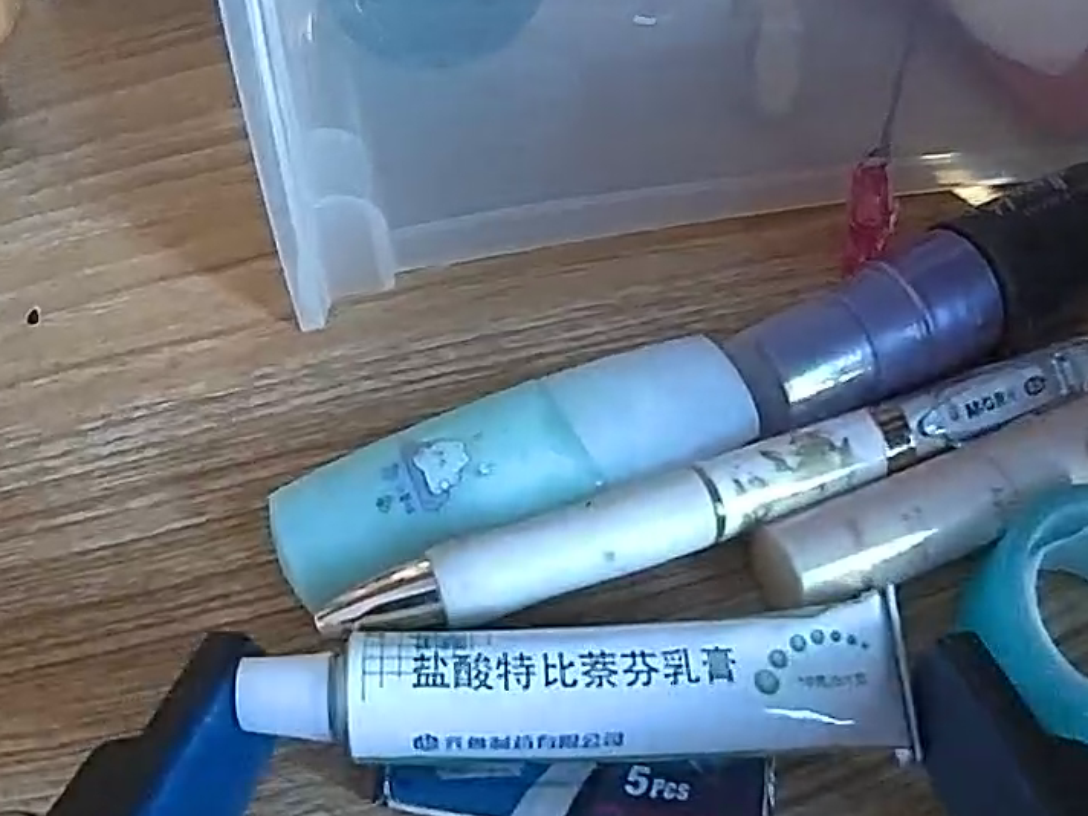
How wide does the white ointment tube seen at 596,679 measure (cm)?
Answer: 1.5 centimeters
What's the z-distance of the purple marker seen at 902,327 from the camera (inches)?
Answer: 5.5 inches
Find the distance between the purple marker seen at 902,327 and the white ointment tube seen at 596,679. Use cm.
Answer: 7.4 centimeters
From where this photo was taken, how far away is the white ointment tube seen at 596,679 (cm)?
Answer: 10.2 centimeters
